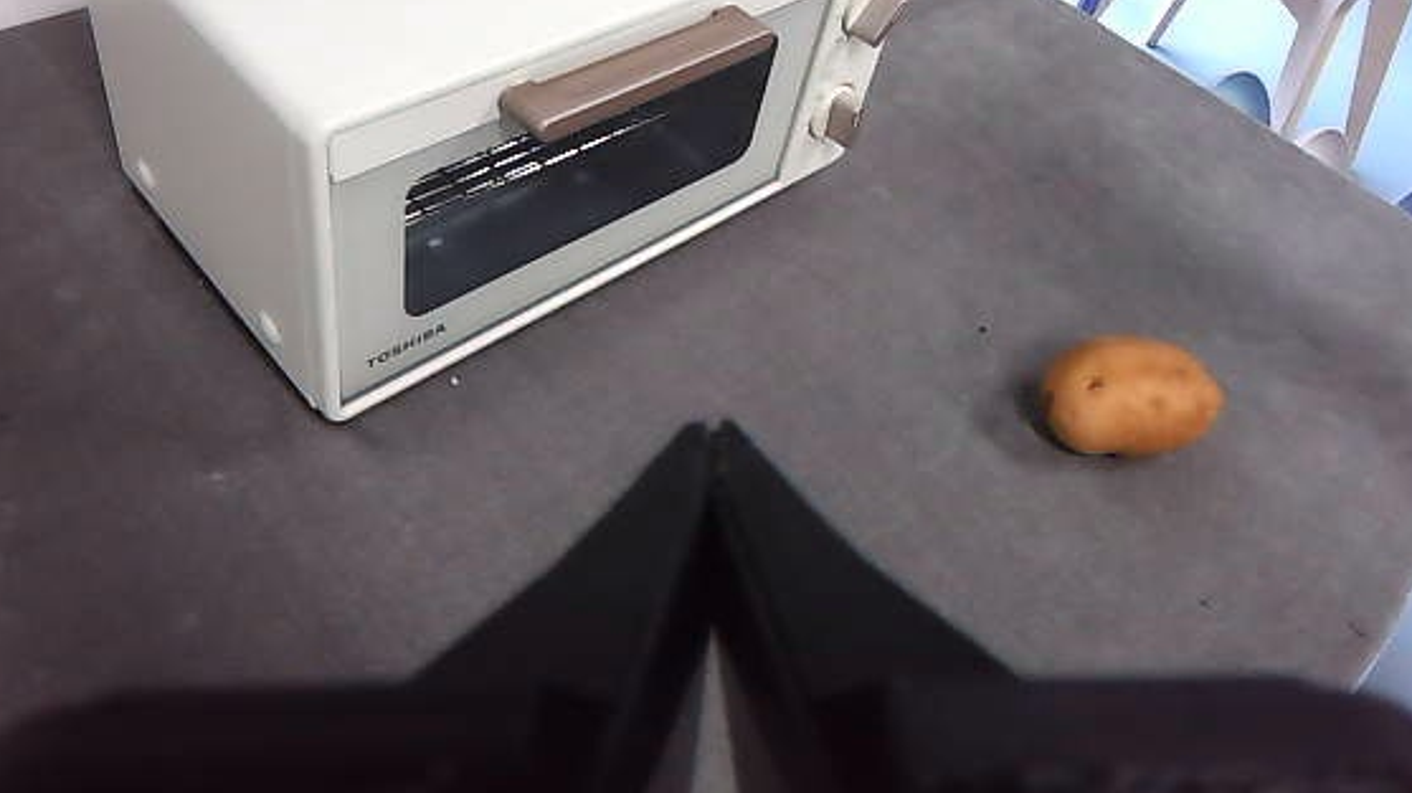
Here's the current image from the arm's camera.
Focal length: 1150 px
**Before I do anything, I need to know how wide the potato is. Answer in cm. A rough figure will do. Write numbers in words.**
six centimetres

**Please estimate how far the white chair located at [1316, 34] lies from the potato located at [1131, 396]. Answer in cm. A rough figure will do. Write numbers in words.**
one hundred forty-seven centimetres

**At what distance from the camera does the potato appear? Answer in cm. A rough figure will do. Write numbers in words.**
fifty-nine centimetres

**What's the depth of the white chair in this frame? Answer in cm. A rough figure will do. Write numbers in words.**
one hundred eighty-one centimetres

**So how long's the potato? Answer in cm. A rough figure will do. Write numbers in words.**
nine centimetres

